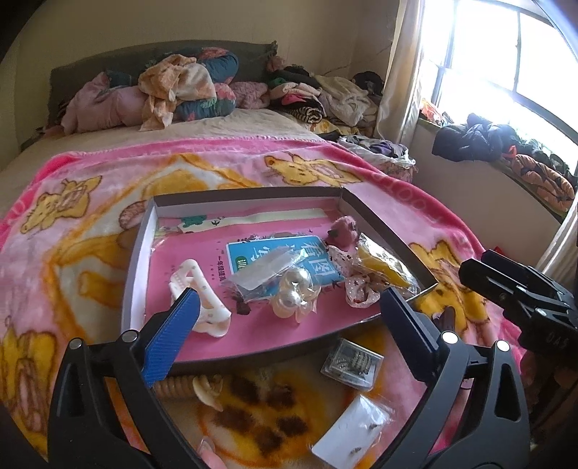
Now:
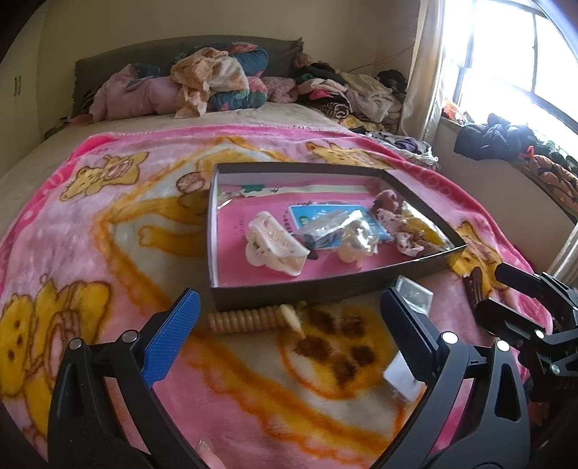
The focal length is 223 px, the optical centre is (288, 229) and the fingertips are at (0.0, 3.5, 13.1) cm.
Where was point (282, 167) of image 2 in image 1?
[225, 194]
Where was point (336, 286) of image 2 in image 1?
[255, 359]
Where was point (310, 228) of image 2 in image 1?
[241, 278]
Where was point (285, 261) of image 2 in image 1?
[207, 323]
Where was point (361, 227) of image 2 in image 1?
[298, 278]
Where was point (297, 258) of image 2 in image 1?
[216, 323]
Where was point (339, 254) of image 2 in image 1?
[273, 309]
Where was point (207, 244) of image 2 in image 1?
[126, 301]
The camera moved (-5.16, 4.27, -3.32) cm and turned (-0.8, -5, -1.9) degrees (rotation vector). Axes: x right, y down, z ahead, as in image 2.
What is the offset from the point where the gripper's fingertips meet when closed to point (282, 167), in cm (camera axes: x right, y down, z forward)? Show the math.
In image 1: (225, 194)
Lens distortion: too large to triangulate
Depth ~ 34.1 cm
Right of the camera ~ -0.9 cm
Down from the camera ~ -9.8 cm
From the fingertips = (right, down, depth) - fingertips = (-0.9, -9.8, 34.1) - (0.0, 3.5, 13.1) = (-0.9, -13.3, 21.0) cm
Would closing now pinch that exact spot? no
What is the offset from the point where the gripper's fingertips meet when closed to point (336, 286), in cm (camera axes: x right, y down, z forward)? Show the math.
In image 1: (255, 359)
Lens distortion: too large to triangulate
Depth ~ 17.0 cm
Right of the camera ~ 3.8 cm
Down from the camera ~ 4.5 cm
From the fingertips = (right, down, depth) - fingertips = (3.8, 4.5, 17.0) - (0.0, 3.5, 13.1) = (3.8, 1.0, 3.9) cm
Would closing now pinch that exact spot? no
